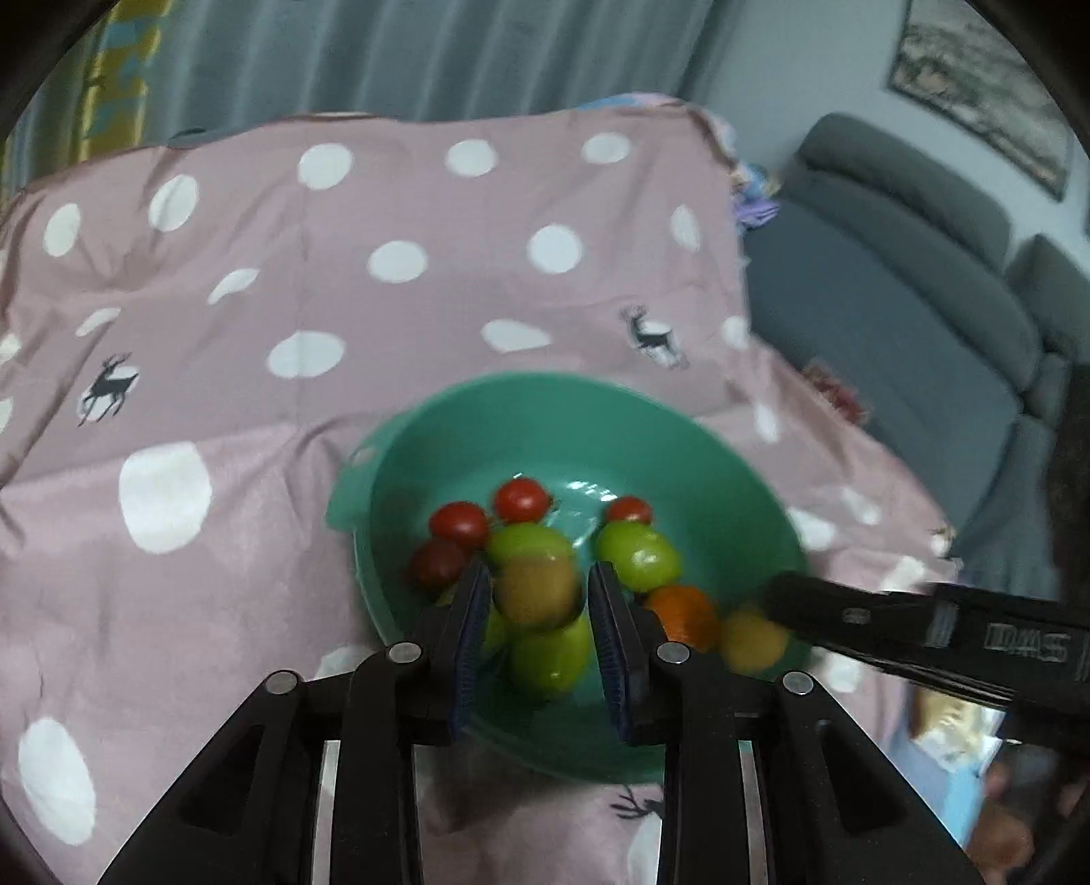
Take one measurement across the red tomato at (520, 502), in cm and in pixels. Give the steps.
Actual size ≈ 2.9 cm
Edge pixels: (503, 520), (540, 484)
Size in pixels = √((540 - 503)² + (520 - 484)²) = 52 px
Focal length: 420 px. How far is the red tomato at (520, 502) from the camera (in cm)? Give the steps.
Distance from the camera = focal length × actual size / size in pixels = 420 × 2.9 / 52 = 23.4 cm
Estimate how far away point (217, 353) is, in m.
0.272
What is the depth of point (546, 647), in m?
0.157
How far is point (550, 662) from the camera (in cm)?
15.6
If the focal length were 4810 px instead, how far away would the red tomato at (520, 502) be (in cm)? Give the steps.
Distance from the camera = focal length × actual size / size in pixels = 4810 × 2.9 / 52 = 268.2 cm
